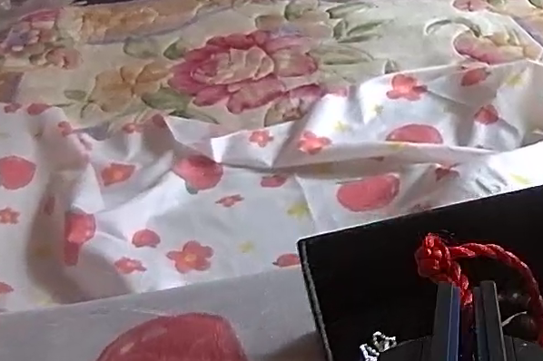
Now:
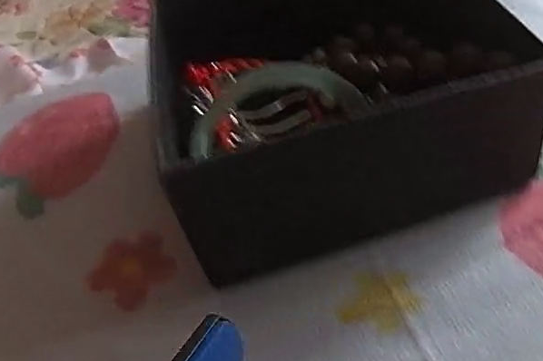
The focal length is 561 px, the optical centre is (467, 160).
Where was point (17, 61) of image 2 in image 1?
[65, 129]
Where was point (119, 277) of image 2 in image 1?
out of view
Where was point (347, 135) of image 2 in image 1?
out of view
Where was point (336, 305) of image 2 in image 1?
out of view
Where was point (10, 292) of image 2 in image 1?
out of view
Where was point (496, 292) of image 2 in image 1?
out of view
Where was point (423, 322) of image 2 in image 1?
out of view
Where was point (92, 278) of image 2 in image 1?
out of view
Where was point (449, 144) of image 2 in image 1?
out of view
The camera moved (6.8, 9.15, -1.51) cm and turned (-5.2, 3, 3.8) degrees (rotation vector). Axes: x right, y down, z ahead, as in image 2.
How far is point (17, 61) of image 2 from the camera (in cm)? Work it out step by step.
Match in image 1: (65, 129)
Lens distortion: too large to triangulate
Estimated depth: about 65.7 cm
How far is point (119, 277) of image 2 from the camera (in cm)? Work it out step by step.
Match in image 1: out of view, so can't triangulate
Estimated depth: about 16.9 cm
